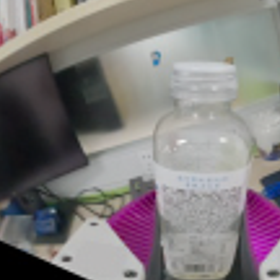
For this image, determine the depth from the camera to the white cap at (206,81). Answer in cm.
9.4
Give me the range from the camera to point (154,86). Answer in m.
0.589
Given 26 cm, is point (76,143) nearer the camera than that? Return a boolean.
false
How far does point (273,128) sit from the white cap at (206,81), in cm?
48.2
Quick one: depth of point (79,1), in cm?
34.4
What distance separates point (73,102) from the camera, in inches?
24.2
